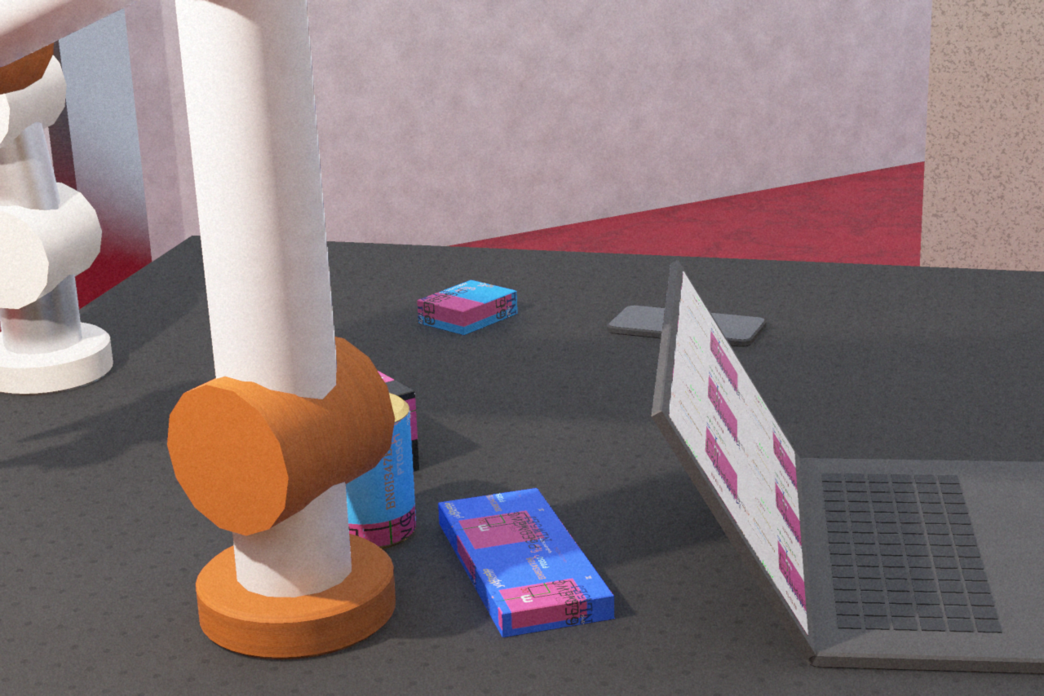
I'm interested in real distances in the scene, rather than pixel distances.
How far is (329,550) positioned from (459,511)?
0.588 ft

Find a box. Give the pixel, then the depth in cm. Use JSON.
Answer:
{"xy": [467, 307], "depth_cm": 185.3}

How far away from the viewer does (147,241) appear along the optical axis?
3.68 metres

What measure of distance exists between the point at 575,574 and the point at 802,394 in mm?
459

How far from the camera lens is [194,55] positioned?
111.7 centimetres

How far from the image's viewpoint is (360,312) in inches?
76.21

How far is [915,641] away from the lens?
119.2 centimetres

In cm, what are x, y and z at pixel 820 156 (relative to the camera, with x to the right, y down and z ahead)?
(84.7, -54.6, 495.4)

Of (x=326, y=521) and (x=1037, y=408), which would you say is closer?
(x=326, y=521)

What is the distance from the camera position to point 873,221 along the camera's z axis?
14.955ft

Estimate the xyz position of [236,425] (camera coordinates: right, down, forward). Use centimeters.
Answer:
(-19.2, 5.2, 117.3)

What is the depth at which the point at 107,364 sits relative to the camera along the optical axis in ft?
5.80

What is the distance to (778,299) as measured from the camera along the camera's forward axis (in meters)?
1.93

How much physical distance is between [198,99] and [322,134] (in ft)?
10.27

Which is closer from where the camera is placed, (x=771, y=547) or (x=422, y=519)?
(x=771, y=547)

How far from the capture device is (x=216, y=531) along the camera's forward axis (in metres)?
1.42

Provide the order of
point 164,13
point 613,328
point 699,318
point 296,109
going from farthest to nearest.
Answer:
1. point 164,13
2. point 613,328
3. point 699,318
4. point 296,109

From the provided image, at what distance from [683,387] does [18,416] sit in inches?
29.44
